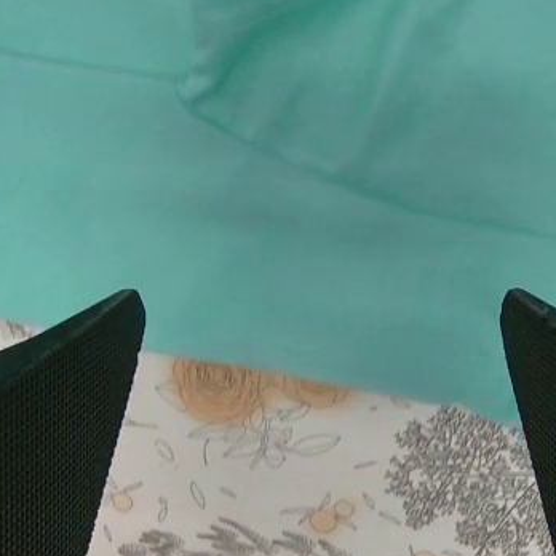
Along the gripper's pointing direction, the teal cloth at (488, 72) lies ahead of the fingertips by 105 mm.
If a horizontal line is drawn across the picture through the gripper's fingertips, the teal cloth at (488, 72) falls above it.
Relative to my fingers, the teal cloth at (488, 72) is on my right.
